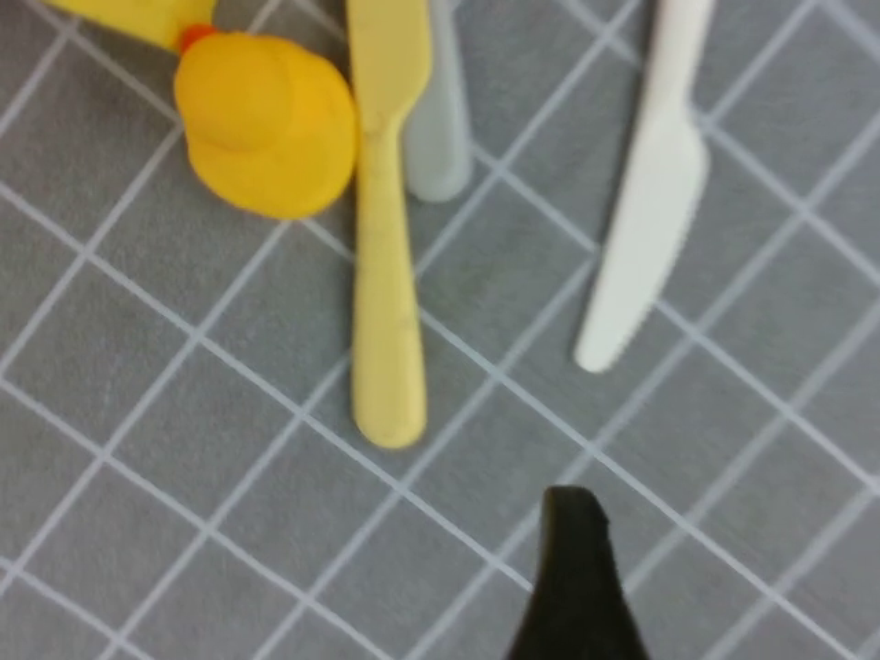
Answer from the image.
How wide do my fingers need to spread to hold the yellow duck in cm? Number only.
5

